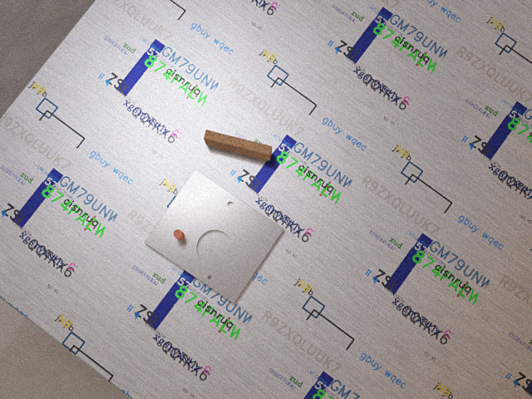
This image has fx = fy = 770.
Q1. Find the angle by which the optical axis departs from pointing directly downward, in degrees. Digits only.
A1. 7

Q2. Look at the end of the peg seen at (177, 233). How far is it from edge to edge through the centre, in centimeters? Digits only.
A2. 1.1

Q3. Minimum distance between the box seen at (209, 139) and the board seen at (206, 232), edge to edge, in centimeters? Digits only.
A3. 3.5

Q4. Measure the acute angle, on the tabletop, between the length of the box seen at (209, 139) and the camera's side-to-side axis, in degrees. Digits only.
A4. 14

